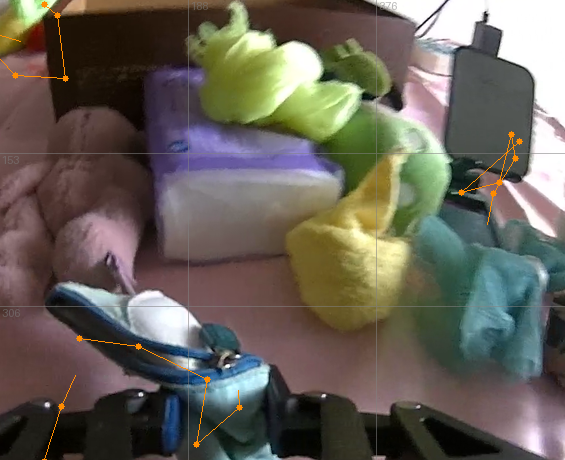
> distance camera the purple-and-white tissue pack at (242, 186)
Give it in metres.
about 0.211 m
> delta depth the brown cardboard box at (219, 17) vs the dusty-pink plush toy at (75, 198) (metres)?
about 0.085 m
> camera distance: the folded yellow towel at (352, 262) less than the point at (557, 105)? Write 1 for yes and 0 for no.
1
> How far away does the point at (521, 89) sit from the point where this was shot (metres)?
about 0.259 m
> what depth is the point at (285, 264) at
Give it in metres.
about 0.237 m
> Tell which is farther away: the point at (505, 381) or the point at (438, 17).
the point at (438, 17)
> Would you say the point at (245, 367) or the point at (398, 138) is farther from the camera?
the point at (398, 138)
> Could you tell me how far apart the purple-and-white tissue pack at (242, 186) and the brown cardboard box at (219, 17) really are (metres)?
about 0.159 m
